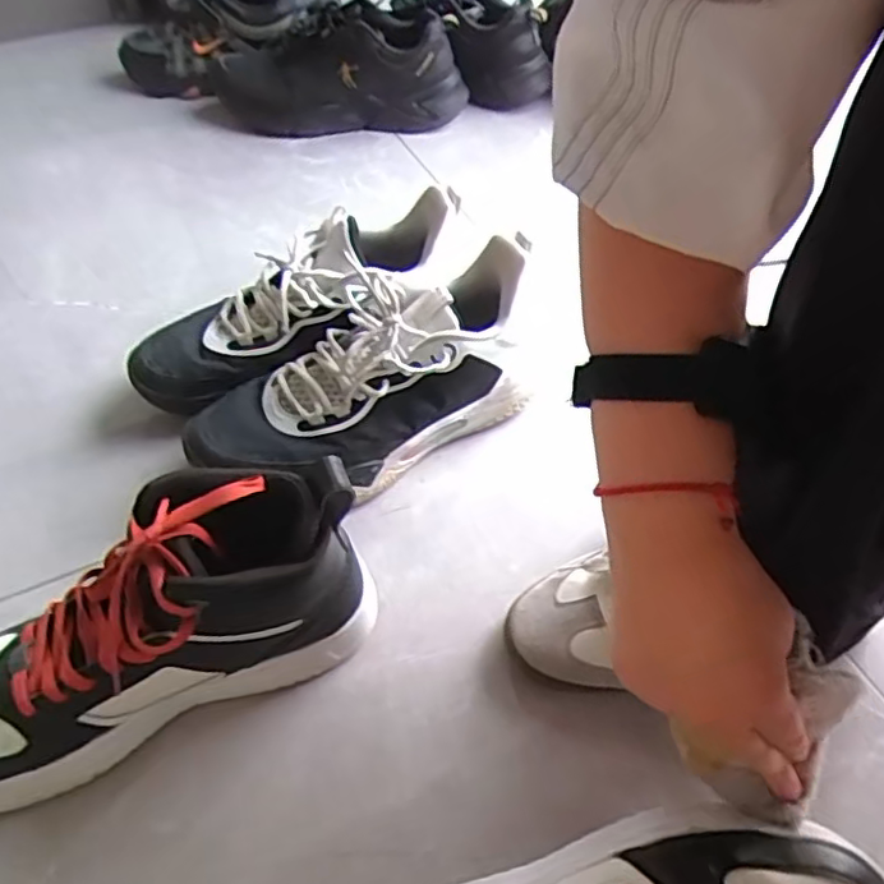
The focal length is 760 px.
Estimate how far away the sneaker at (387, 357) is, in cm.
59.6
